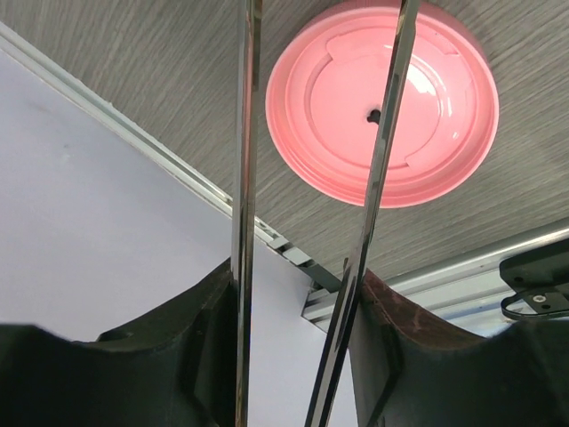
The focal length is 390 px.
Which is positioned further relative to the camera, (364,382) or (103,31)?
(103,31)

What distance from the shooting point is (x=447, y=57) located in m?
0.18

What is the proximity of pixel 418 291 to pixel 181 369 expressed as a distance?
0.31 meters

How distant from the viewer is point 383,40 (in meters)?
0.19

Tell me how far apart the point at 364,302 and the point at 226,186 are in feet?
0.75

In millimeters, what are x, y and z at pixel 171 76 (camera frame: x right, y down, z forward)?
(-72, -87, 247)

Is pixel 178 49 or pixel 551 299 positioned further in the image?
pixel 551 299

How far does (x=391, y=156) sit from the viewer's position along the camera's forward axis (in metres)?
0.23

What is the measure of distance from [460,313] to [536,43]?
9.44 inches

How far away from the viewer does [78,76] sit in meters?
0.27

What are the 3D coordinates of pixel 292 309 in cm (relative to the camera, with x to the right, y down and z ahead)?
(0.9, 10.6, 42.7)

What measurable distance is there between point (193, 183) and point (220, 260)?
8.1 cm

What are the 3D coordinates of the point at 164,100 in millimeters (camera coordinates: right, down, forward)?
(-82, -76, 264)

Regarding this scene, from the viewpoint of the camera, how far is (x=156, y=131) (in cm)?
28.7

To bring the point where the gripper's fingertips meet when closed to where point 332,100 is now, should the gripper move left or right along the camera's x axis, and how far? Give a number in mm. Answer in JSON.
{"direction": "right", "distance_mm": 24}

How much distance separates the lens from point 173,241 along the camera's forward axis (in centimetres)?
37.0

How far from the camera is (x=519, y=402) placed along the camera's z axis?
3.5 cm

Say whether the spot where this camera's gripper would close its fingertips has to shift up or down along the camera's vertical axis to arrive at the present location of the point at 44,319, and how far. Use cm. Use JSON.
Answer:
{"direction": "down", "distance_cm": 5.8}

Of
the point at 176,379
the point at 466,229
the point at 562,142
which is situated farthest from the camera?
the point at 466,229

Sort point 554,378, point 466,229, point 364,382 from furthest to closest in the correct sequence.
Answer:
point 466,229
point 364,382
point 554,378

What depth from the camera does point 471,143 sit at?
8.06 inches

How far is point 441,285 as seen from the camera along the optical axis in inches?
12.53

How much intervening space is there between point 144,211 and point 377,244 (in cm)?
21.4

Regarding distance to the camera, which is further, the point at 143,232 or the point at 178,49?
the point at 143,232

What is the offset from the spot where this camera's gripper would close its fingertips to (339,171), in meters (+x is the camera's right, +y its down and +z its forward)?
(0.032, -0.046, 0.103)

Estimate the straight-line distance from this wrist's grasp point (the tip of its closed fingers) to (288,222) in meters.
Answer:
0.17
